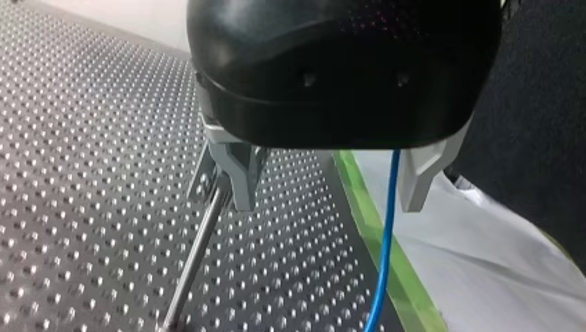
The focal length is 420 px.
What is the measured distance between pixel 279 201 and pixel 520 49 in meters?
0.579

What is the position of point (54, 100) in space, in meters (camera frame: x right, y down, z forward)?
(-0.264, -0.085, 0.457)

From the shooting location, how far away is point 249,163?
15.7cm

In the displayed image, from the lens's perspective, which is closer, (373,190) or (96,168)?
(96,168)

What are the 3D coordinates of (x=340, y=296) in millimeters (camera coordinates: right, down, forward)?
(37, 103, 367)

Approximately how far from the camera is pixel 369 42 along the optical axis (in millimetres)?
76

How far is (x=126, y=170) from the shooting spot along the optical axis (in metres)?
0.396

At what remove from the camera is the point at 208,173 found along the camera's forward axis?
0.687ft

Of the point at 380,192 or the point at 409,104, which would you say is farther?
the point at 380,192

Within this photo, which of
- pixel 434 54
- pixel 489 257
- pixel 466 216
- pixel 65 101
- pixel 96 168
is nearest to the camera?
pixel 434 54

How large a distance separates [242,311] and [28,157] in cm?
22.8

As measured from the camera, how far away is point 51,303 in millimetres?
252

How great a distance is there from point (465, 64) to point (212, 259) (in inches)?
11.44

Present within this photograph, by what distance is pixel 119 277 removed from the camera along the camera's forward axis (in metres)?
0.288

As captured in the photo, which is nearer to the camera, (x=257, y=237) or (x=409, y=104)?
(x=409, y=104)

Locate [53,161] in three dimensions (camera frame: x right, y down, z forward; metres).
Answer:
(-0.214, -0.016, 0.369)

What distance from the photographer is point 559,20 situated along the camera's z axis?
2.309 ft

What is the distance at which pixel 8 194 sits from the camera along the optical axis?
313mm

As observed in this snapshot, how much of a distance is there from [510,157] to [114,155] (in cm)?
67.5

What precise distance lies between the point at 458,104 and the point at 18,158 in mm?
377

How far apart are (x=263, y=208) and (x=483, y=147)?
553mm

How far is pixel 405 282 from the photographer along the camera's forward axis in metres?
0.419

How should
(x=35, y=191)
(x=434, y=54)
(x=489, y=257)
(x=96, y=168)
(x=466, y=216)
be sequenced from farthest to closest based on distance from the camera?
1. (x=466, y=216)
2. (x=489, y=257)
3. (x=96, y=168)
4. (x=35, y=191)
5. (x=434, y=54)
